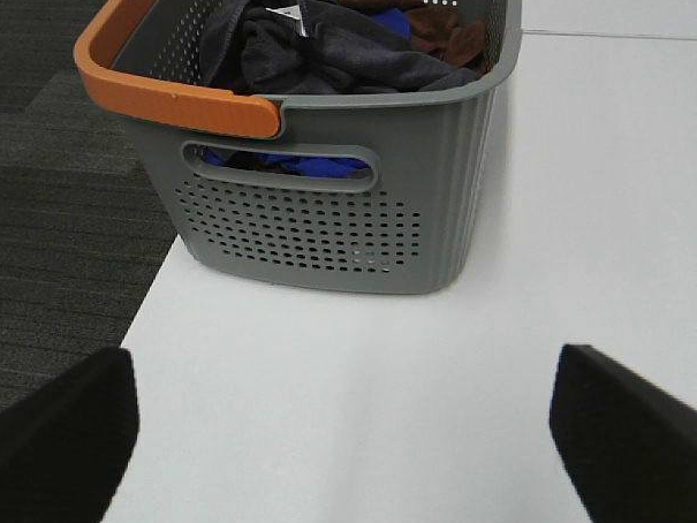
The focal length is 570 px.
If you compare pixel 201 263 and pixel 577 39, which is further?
pixel 577 39

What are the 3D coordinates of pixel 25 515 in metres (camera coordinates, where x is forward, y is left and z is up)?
(0.082, 0.045, -0.036)

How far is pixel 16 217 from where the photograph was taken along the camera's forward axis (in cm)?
159.4

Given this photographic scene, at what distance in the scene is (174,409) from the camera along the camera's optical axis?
0.40 meters

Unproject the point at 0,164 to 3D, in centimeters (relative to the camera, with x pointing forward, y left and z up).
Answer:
(174.9, 107.4, 30.1)

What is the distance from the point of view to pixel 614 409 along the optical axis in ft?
0.33

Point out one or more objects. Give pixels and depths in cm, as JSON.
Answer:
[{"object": "orange handle", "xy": [168, 96], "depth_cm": 30.4}, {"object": "small white tag", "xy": [287, 12], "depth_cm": 42.1}, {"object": "basket", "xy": [325, 222], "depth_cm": 37.8}]

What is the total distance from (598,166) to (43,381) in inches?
47.85

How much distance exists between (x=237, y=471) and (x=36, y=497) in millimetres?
302

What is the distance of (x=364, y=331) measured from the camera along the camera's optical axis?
0.43 m

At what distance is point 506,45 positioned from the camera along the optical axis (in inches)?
12.07

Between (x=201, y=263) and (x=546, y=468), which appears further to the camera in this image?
(x=201, y=263)

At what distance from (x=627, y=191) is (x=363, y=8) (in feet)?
1.04

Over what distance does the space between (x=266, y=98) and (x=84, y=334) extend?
1.21 meters

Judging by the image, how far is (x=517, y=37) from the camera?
1.029ft

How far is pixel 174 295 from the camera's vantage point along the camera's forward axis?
0.46 m

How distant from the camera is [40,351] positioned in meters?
1.31

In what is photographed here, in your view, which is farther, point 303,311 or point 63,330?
point 63,330
